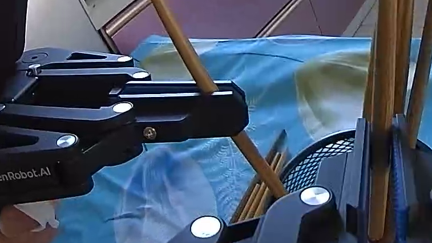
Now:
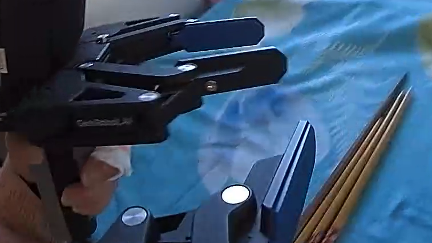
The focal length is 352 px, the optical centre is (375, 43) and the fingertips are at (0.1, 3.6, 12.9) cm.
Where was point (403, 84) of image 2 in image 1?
[280, 142]
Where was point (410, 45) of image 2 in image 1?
[289, 97]
